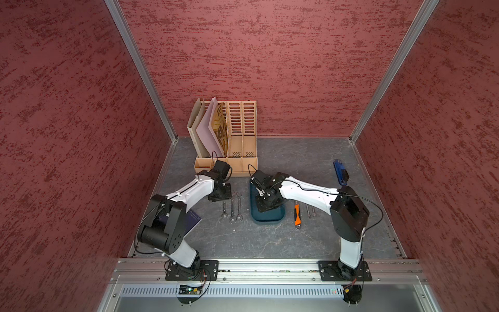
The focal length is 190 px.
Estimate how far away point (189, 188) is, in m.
0.56
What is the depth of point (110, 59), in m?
0.73
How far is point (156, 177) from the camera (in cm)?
108.3
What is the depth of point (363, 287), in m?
0.71
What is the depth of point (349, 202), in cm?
53.5
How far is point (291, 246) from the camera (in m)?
0.82
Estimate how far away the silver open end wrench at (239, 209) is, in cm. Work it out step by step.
Actual span ≈ 11.2 cm
Endpoints: (239, 197), (239, 221)
Apparent span = 221 − 197 = 24 px
Depth = focal length × actual span / apparent span = 190 × 11.2 / 24 = 88.7 cm
